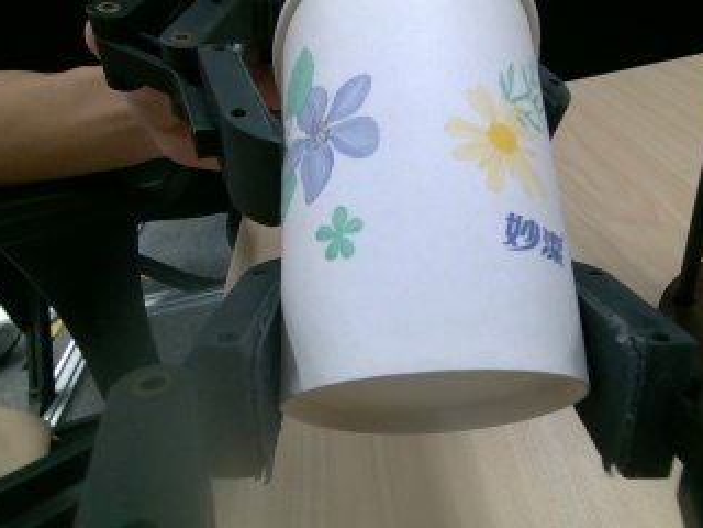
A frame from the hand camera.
Depth reading at pixel (598, 370)? Write numbers in words.

seven centimetres

Looking at this photo, what's the depth of pixel (295, 225)? Write numbers in words.

seven centimetres

I want to know how far pixel (262, 458) is from the camera. Write numbers in words.

seven centimetres

Given pixel (655, 216) and pixel (370, 326), return the one farther from the camera.

pixel (655, 216)

